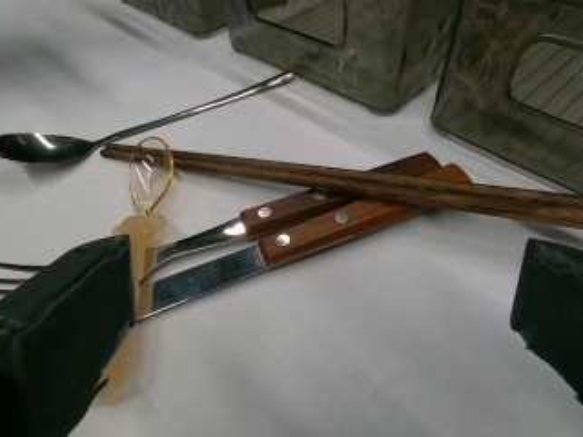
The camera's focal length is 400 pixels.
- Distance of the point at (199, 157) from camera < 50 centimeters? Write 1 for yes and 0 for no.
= 1
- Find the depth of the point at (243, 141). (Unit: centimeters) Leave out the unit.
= 23
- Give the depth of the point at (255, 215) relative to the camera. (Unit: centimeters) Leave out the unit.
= 17
